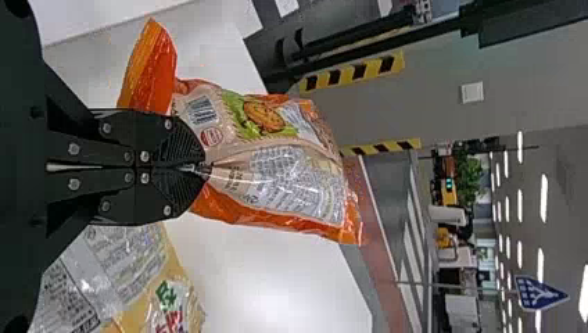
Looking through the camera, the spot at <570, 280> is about 5.36 m away.
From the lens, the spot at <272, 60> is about 2.05 m away.
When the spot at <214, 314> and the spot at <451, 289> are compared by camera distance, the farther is the spot at <451, 289>.
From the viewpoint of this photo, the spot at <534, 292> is 3.58 m away.
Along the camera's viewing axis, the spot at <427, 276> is 7.43 m out.
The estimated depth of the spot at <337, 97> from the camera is 2.26 m.
